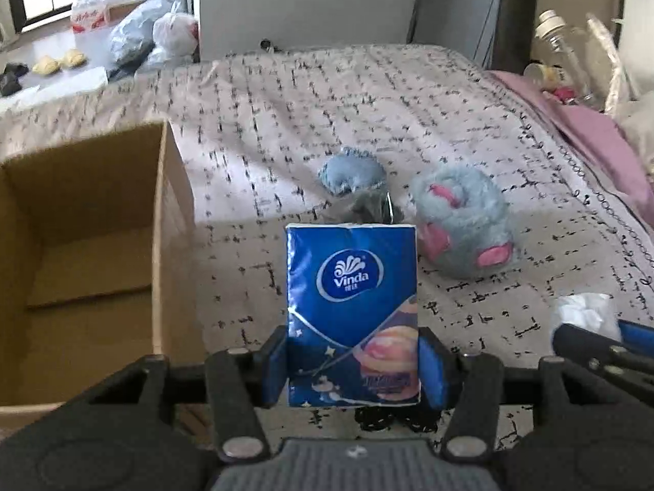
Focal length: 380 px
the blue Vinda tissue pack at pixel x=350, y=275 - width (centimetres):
4.8
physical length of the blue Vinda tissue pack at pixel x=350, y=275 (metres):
0.068
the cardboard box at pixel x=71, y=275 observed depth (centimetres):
24.7
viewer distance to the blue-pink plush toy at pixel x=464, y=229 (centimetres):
27.3
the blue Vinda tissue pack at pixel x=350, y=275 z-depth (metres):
0.140
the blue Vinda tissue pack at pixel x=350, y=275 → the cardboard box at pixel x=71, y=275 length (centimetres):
25.3
